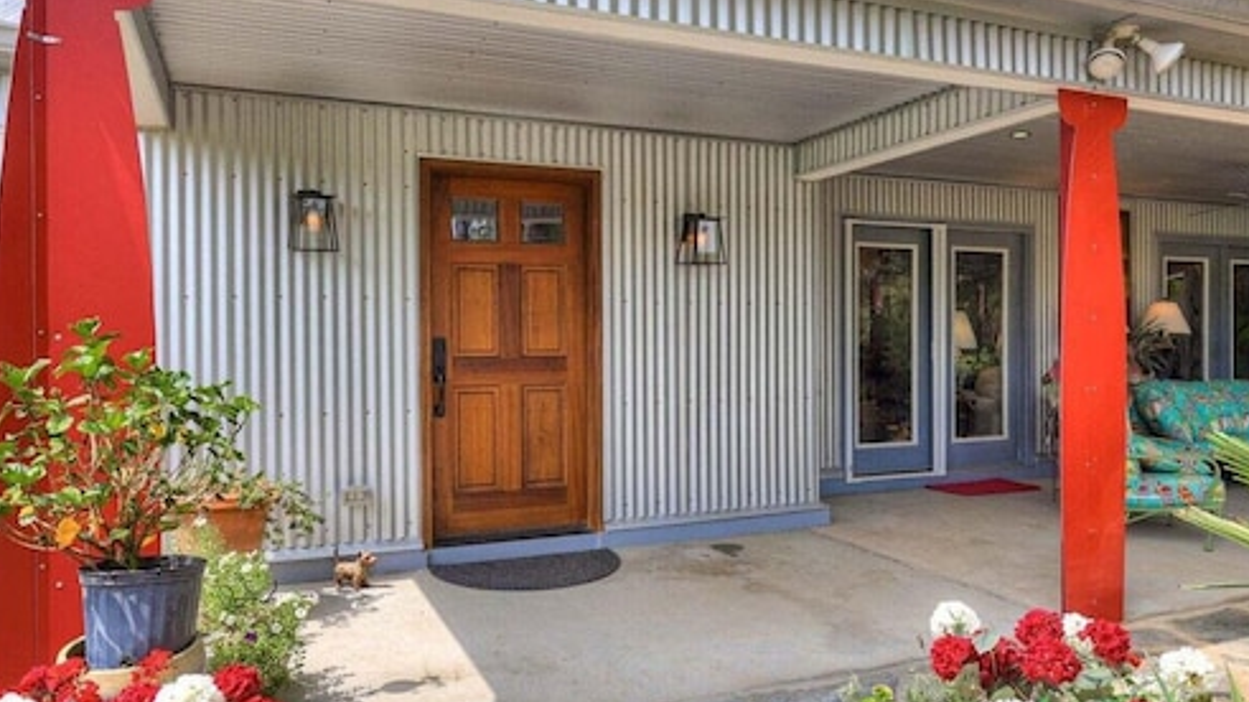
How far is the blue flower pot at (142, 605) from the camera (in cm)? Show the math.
Opposite edges: (82, 611), (199, 611)
Physical size ≈ 27.8 cm
Apparent size = 199 - 82 = 117 px
Focal length ≈ 840 px
Depth = focal length · physical size / apparent size = 840 · 27.8 / 117 = 199.6 cm
